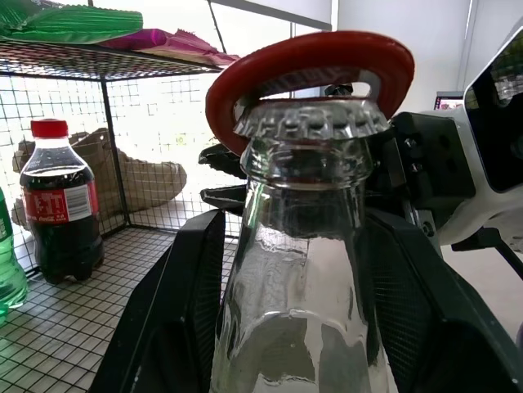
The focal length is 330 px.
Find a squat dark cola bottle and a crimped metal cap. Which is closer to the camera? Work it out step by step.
Squat dark cola bottle: at (57, 179), depth ≈ 29.7 cm
Crimped metal cap: at (335, 124), depth ≈ 6.9 cm
Comparison: 6.9 < 29.7
Closer: crimped metal cap
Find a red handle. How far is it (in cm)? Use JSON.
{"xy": [320, 59], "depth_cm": 5.8}
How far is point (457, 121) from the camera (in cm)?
14.0
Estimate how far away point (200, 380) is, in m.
0.073
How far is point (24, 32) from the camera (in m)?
0.139
